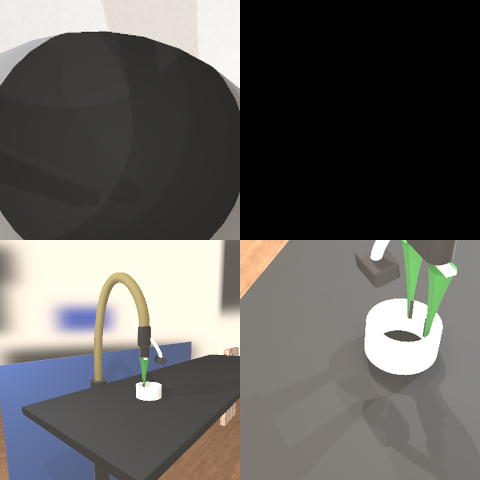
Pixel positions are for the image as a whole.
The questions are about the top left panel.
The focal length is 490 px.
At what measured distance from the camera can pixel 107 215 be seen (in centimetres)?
14.6

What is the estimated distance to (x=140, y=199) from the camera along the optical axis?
144 millimetres

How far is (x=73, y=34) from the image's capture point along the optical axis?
13.4cm

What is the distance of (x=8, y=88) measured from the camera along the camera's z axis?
13.9cm

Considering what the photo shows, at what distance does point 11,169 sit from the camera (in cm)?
14.4

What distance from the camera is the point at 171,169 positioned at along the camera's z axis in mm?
141

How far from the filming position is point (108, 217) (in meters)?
0.146
